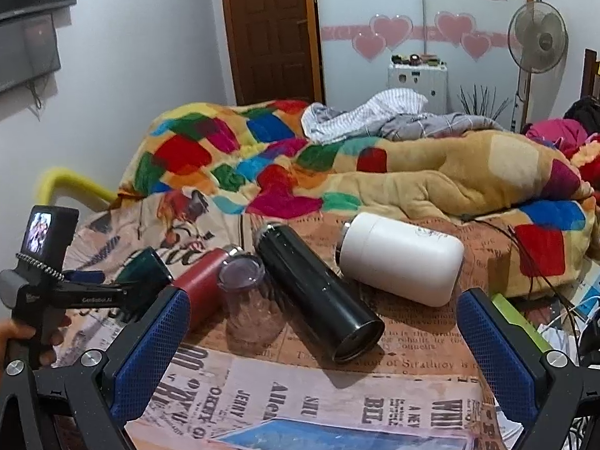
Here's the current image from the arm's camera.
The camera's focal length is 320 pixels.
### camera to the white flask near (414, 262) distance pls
31.6 centimetres

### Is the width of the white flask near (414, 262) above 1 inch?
Yes

